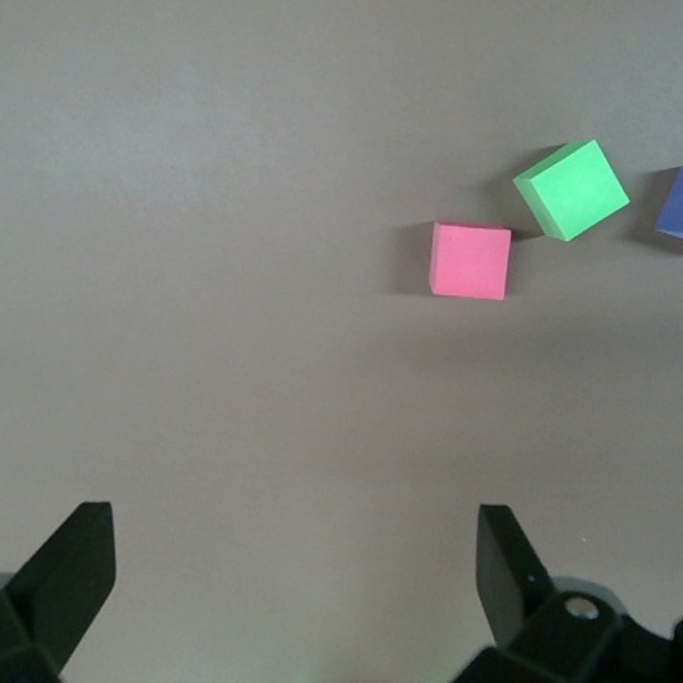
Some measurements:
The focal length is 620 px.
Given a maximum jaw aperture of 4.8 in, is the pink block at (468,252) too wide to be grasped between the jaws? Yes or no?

no

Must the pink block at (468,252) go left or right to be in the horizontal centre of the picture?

left

